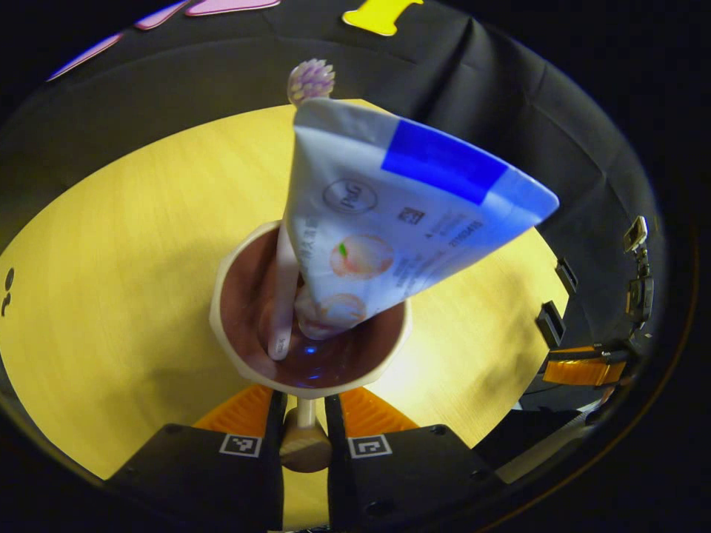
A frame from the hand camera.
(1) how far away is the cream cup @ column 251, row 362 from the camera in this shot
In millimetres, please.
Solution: About 76 mm.
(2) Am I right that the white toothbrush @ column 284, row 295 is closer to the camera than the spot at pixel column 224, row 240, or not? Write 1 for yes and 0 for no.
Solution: 1
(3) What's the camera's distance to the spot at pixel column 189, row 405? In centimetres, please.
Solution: About 13.1 cm.
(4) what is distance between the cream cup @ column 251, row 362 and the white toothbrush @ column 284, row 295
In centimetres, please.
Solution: About 3.4 cm.
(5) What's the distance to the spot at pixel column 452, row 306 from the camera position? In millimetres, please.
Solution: About 259 mm.
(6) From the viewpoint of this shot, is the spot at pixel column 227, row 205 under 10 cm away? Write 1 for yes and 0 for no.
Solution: 0
